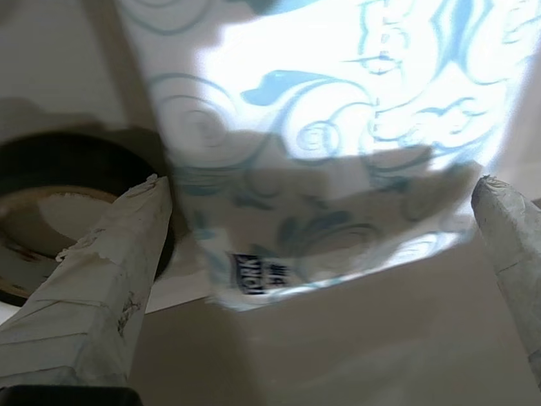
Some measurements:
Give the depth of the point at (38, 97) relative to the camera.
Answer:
Estimated at 27 centimeters.
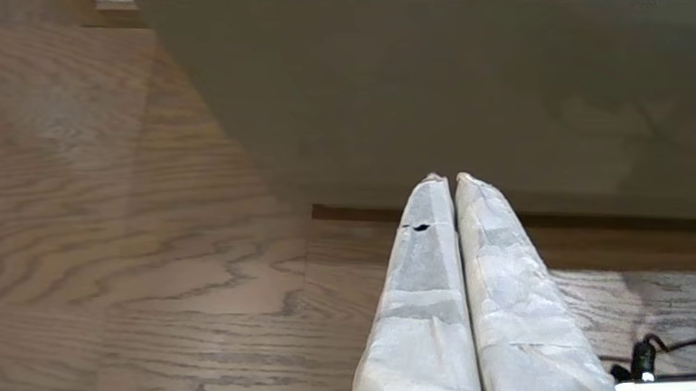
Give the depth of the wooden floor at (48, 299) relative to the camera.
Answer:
Estimated at 97 centimeters.
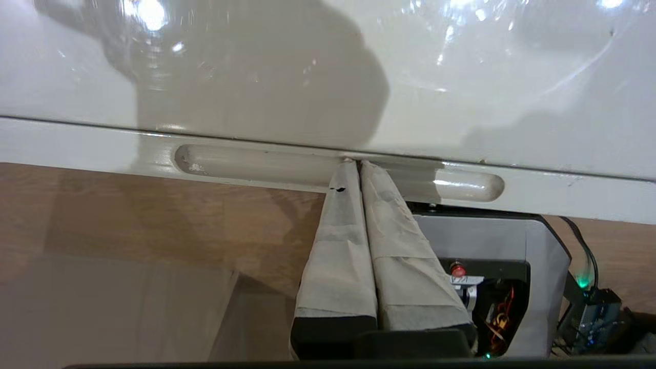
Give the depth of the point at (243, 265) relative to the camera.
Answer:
Estimated at 92 centimeters.
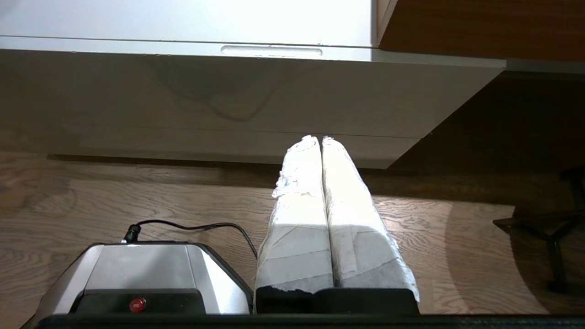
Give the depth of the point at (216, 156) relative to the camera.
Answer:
Estimated at 80 centimeters.
